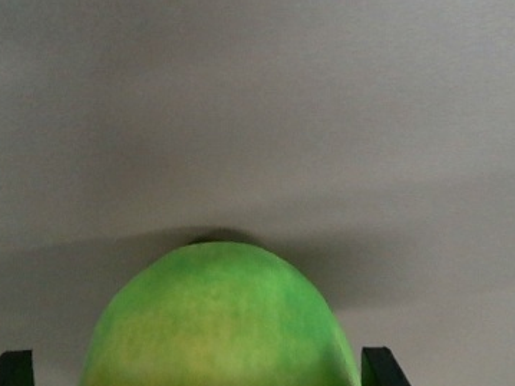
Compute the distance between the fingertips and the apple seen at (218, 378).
About 4 cm
